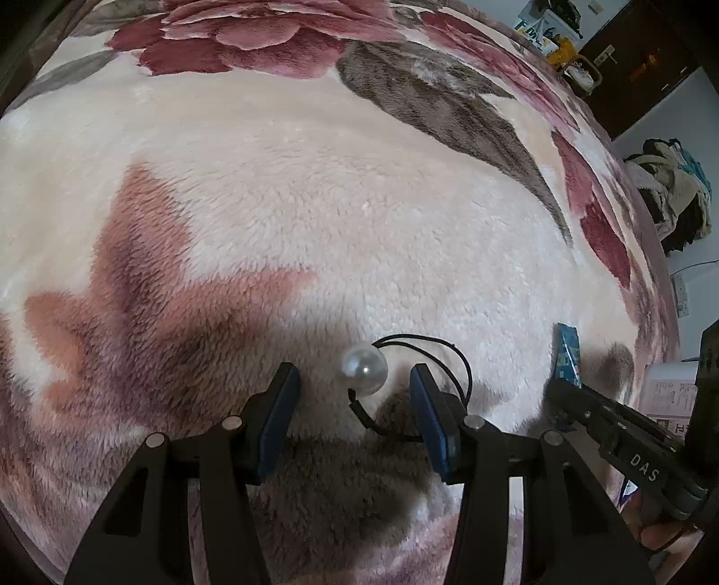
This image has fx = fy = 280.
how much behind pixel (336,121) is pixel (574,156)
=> 126 mm.
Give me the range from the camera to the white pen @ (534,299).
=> Can't see any white pen.
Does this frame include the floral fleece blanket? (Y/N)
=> Y.
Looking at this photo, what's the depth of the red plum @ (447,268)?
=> Not found.
